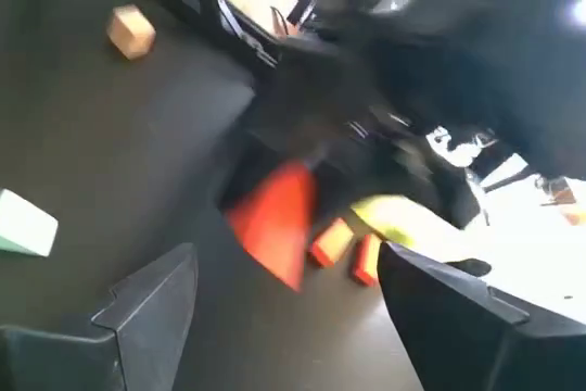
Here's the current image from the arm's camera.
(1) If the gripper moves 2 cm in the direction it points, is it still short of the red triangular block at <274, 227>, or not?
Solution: Yes.
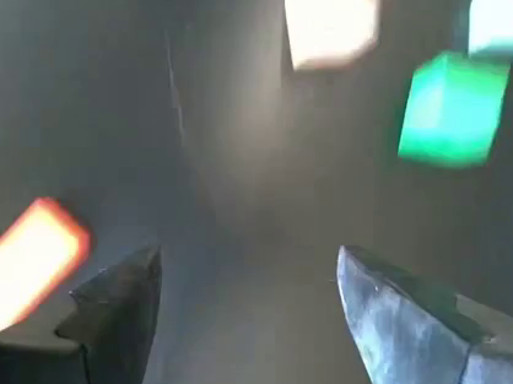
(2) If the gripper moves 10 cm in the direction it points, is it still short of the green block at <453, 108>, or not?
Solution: No.
